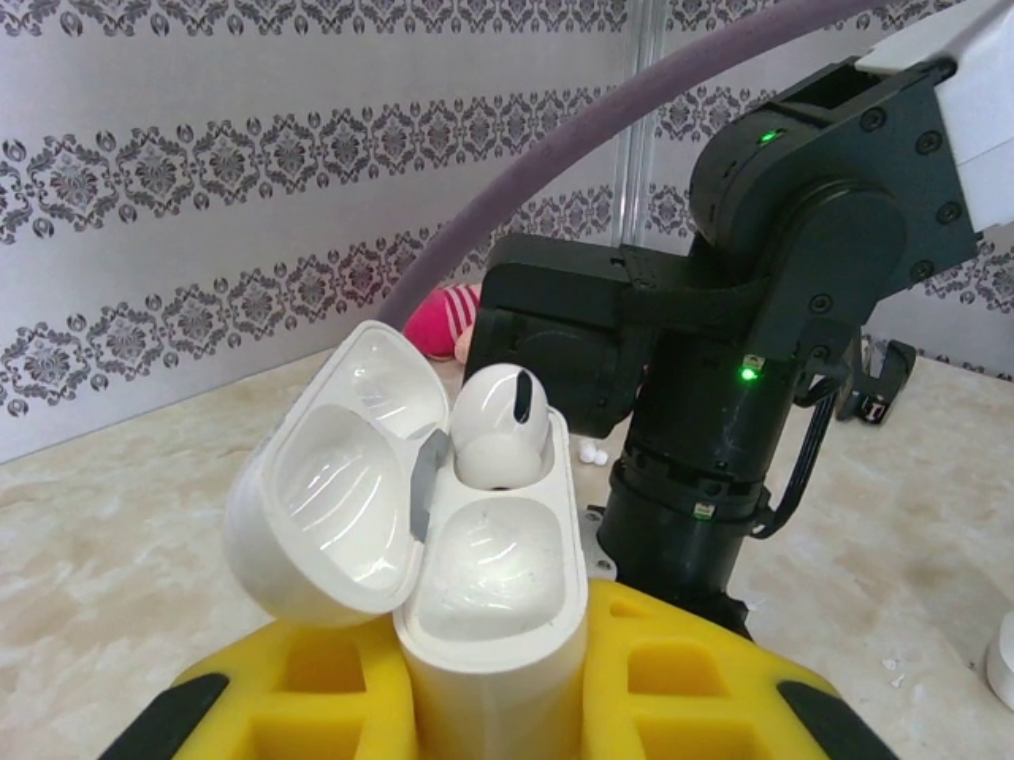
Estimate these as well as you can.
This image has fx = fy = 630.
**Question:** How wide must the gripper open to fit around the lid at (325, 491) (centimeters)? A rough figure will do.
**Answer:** Around 2 cm

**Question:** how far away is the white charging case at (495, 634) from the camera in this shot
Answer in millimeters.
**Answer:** Around 68 mm

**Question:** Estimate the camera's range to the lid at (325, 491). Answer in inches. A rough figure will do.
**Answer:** Around 3 in

